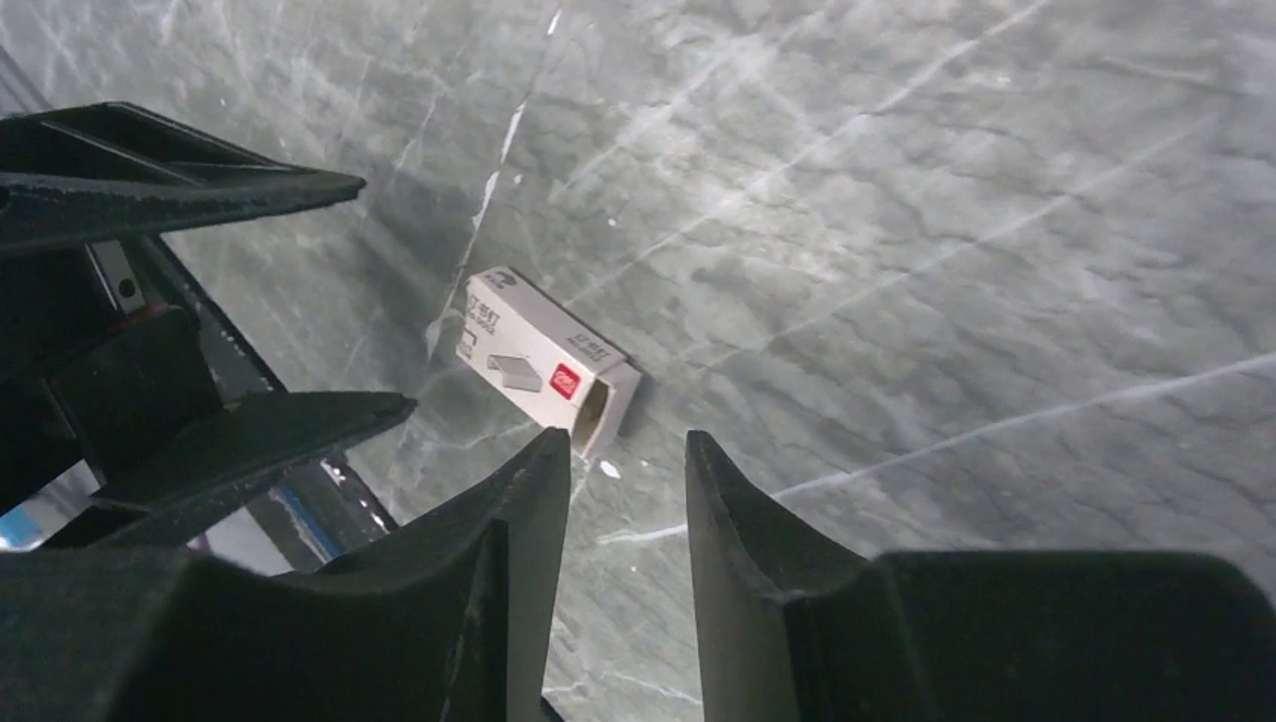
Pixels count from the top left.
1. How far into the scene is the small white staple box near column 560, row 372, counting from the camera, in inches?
7.4
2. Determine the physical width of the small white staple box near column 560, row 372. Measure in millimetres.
32
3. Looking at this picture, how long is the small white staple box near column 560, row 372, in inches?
2.4
